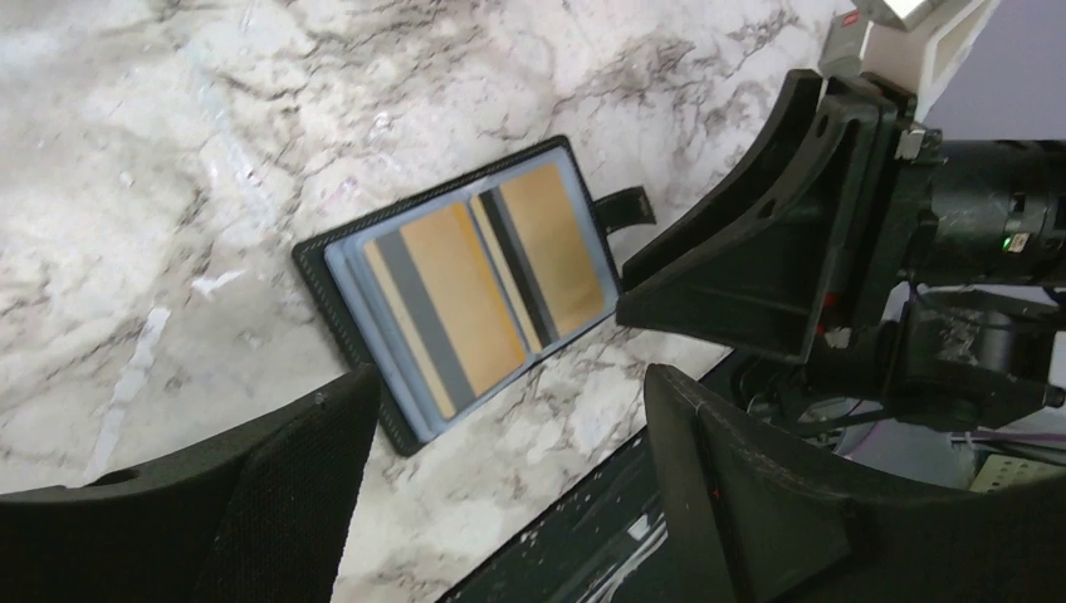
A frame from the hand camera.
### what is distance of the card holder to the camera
253mm.

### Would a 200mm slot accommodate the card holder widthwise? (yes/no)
Yes.

